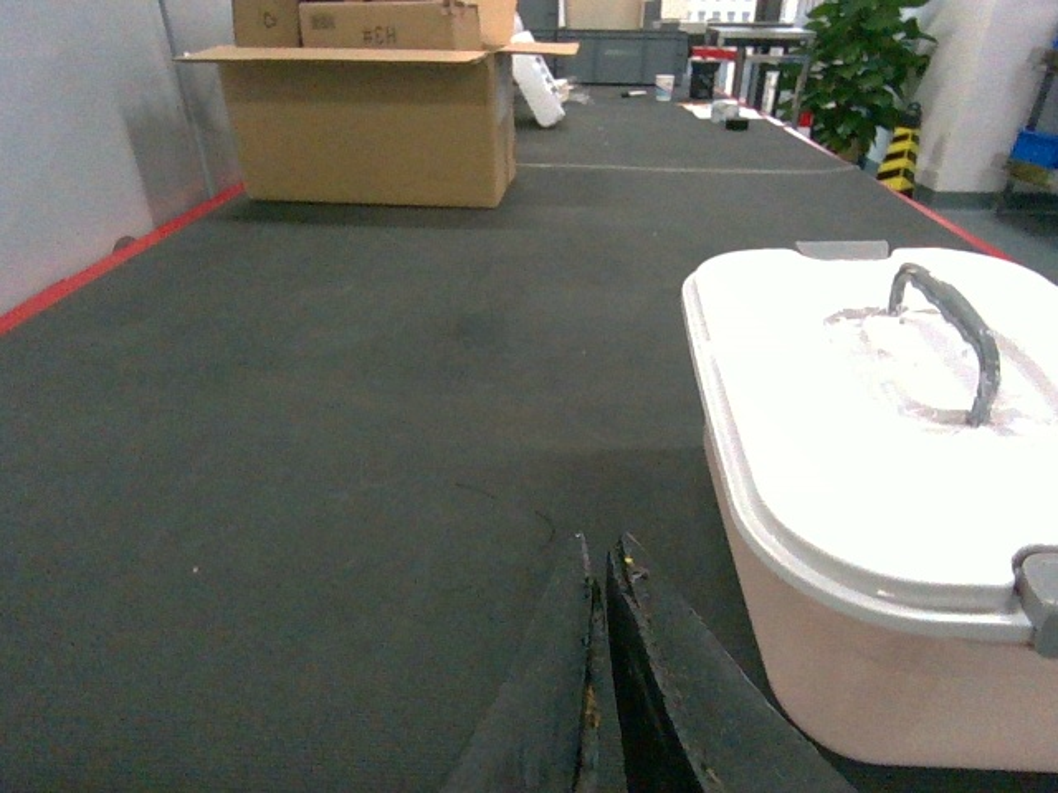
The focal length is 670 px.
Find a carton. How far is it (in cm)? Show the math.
Location: (262, 23)
Edge pixels: (233, 23), (298, 23)
Size in the image = 298 − 233 = 65 px
Real size ≈ 10.7 cm
Distance = focal length × real size ÷ size in the image = 670 × 10.7 ÷ 65 = 110.3 cm
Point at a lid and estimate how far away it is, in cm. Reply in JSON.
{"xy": [905, 508], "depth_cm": 25.1}
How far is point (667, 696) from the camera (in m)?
0.07
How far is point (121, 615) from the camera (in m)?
0.41
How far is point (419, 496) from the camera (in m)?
0.50
